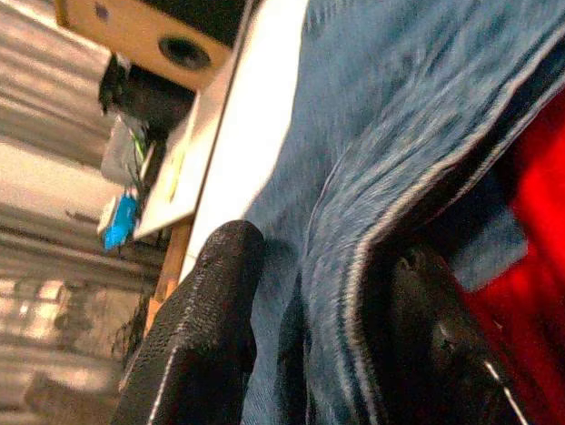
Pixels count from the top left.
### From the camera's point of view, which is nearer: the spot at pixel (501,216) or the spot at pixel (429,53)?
The spot at pixel (501,216).

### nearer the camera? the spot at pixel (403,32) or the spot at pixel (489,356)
The spot at pixel (489,356).

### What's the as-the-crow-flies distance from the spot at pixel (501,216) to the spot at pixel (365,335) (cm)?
5 cm.

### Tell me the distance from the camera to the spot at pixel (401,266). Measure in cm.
7 cm.

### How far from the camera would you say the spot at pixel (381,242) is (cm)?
7 cm.

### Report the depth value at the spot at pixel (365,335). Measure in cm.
7 cm.

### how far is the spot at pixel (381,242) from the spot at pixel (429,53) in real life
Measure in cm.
8 cm.

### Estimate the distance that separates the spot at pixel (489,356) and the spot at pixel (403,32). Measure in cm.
12 cm.

